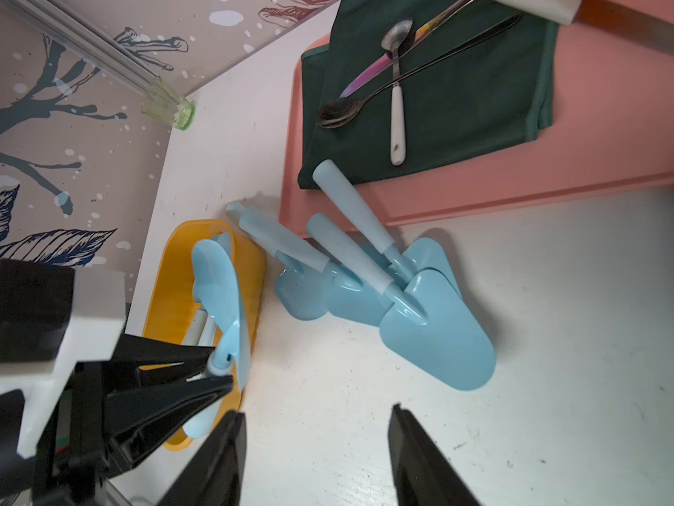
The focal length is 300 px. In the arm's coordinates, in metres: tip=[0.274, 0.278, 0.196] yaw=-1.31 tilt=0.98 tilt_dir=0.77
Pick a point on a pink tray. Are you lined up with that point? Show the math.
Pink tray: at (647, 111)
Spot straight below the gripper: (455, 392)
Offset right in the image ≈ 0.149 m
Offset up in the image ≈ 0.171 m
Image right, in the arm's axes = (cos(yaw), sin(yaw)) = (cos(-1.31), sin(-1.31)) = (0.258, -0.966)
Image up, in the arm's axes = (-sin(yaw), cos(yaw)) = (0.966, 0.258)
Move = offset right × image right + offset up × image up = 0.149 × (0.258, -0.966) + 0.171 × (0.966, 0.258) = (0.204, -0.100) m
Goal = tip + move = (0.274, 0.278) + (0.204, -0.100) = (0.478, 0.178) m
Distance to move = √(0.204² + (-0.100)²) = 0.227 m
Lined up (within 0.02 m)? 0.227 ≥ 0.02, so no
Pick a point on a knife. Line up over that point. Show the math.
Knife: at (566, 7)
Spot straight below the gripper: (455, 392)
Offset right in the image ≈ 0.125 m
Offset up in the image ≈ 0.266 m
Image right, in the arm's axes = (cos(yaw), sin(yaw)) = (cos(-1.31), sin(-1.31)) = (0.258, -0.966)
Image up, in the arm's axes = (-sin(yaw), cos(yaw)) = (0.966, 0.258)
Move = offset right × image right + offset up × image up = 0.125 × (0.258, -0.966) + 0.266 × (0.966, 0.258) = (0.289, -0.052) m
Goal = tip + move = (0.274, 0.278) + (0.289, -0.052) = (0.563, 0.226) m
Distance to move = √(0.289² + (-0.052)²) = 0.294 m
Already lined up (within 0.02 m)? 0.294 ≥ 0.02, so no
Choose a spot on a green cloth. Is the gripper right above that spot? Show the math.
Green cloth: at (479, 101)
Spot straight below the gripper: (455, 392)
Offset right in the image ≈ 0.055 m
Offset up in the image ≈ 0.226 m
Image right, in the arm's axes = (cos(yaw), sin(yaw)) = (cos(-1.31), sin(-1.31)) = (0.258, -0.966)
Image up, in the arm's axes = (-sin(yaw), cos(yaw)) = (0.966, 0.258)
Move = offset right × image right + offset up × image up = 0.055 × (0.258, -0.966) + 0.226 × (0.966, 0.258) = (0.233, 0.005) m
Goal = tip + move = (0.274, 0.278) + (0.233, 0.005) = (0.507, 0.283) m
Distance to move = √(0.233² + 0.005²) = 0.233 m
Lined up (within 0.02 m)? 0.233 ≥ 0.02, so no
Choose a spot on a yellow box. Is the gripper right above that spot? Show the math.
Yellow box: at (173, 307)
Spot straight below the gripper: (455, 392)
Offset right in the image ≈ -0.365 m
Offset up in the image ≈ 0.091 m
Image right, in the arm's axes = (cos(yaw), sin(yaw)) = (cos(-1.31), sin(-1.31)) = (0.258, -0.966)
Image up, in the arm's axes = (-sin(yaw), cos(yaw)) = (0.966, 0.258)
Move = offset right × image right + offset up × image up = -0.365 × (0.258, -0.966) + 0.091 × (0.966, 0.258) = (-0.006, 0.376) m
Goal = tip + move = (0.274, 0.278) + (-0.006, 0.376) = (0.268, 0.654) m
Distance to move = √((-0.006)² + 0.376²) = 0.376 m
Lined up (within 0.02 m)? 0.376 ≥ 0.02, so no
